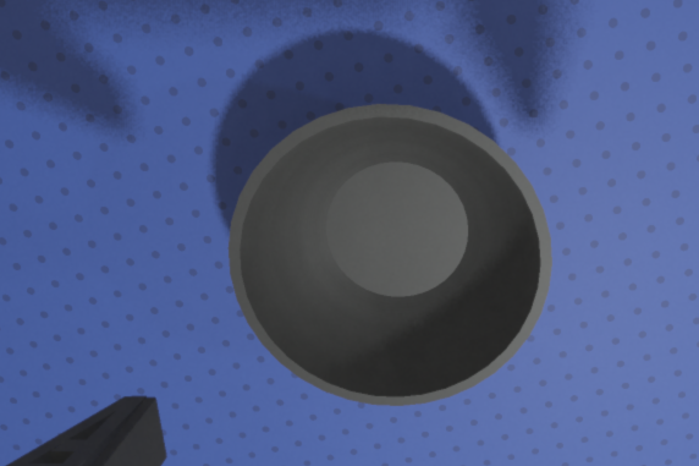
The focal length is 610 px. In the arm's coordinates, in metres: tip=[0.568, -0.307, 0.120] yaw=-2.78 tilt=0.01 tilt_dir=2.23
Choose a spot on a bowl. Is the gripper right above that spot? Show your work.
Bowl: pixel (390, 255)
Where the gripper would land: (443, 245)
Gap right in the image ≈ -0.017 m
Gap up in the image ≈ -0.002 m
Image right, in the arm's axes = (cos(yaw), sin(yaw)) = (cos(-2.78), sin(-2.78)) = (-0.935, -0.354)
Image up, in the arm's axes = (-sin(yaw), cos(yaw)) = (0.354, -0.935)
Move = gap right × image right + gap up × image up = -0.017 × (-0.935, -0.354) + (-0.002) × (0.354, -0.935) = (0.015, 0.008) m
New position = tip + move = (0.568, -0.307) + (0.015, 0.008) = (0.583, -0.299) m
Length of the move = √(0.015² + 0.008²) = 0.017 m
Lined up (within 0.02 m)? 0.017 < 0.02, so yes
